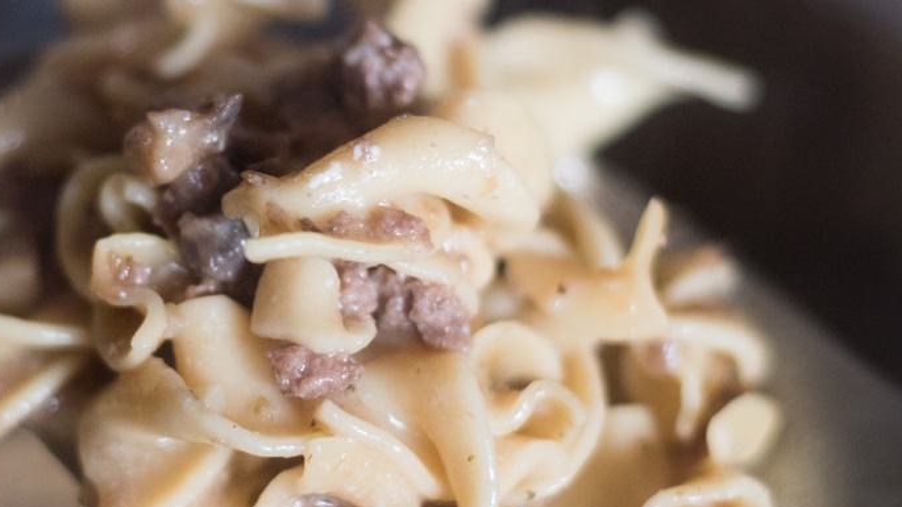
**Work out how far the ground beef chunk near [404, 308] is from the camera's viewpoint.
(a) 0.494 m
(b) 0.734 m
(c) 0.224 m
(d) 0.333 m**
c

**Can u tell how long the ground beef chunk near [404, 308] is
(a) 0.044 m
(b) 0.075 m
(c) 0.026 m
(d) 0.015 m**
d

